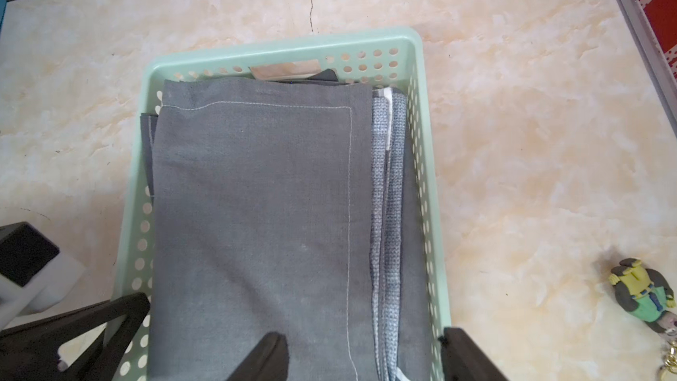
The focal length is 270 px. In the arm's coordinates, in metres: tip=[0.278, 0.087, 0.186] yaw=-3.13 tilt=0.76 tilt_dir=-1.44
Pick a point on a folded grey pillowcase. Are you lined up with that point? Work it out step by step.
Folded grey pillowcase: at (257, 213)
Going straight down, the gripper lands at: (375, 319)
Offset right in the image: about -0.096 m
Offset up in the image: about 0.075 m
Image right, in the arm's axes = (cos(yaw), sin(yaw)) = (cos(-3.13), sin(-3.13)) = (-1.000, -0.012)
Image up, in the arm's axes = (-sin(yaw), cos(yaw)) = (0.012, -1.000)
Move = offset right * image right + offset up * image up = -0.096 * (-1.000, -0.012) + 0.075 * (0.012, -1.000) = (0.097, -0.074) m
New position = tip + move = (0.278, 0.087) + (0.097, -0.074) = (0.375, 0.013) m
Distance to move = sqrt(0.097^2 + (-0.074)^2) = 0.122 m
Lined up (within 0.02 m)? 0.122 >= 0.02, so no
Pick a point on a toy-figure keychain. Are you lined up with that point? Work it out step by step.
Toy-figure keychain: at (645, 299)
Going straight down, the gripper lands at: (375, 319)
Offset right in the image: about 0.226 m
Offset up in the image: about 0.015 m
Image right, in the arm's axes = (cos(yaw), sin(yaw)) = (cos(-3.13), sin(-3.13)) = (-1.000, -0.012)
Image up, in the arm's axes = (-sin(yaw), cos(yaw)) = (0.012, -1.000)
Move = offset right * image right + offset up * image up = 0.226 * (-1.000, -0.012) + 0.015 * (0.012, -1.000) = (-0.226, -0.018) m
New position = tip + move = (0.278, 0.087) + (-0.226, -0.018) = (0.052, 0.069) m
Distance to move = sqrt((-0.226)^2 + (-0.018)^2) = 0.227 m
Lined up (within 0.02 m)? 0.227 >= 0.02, so no
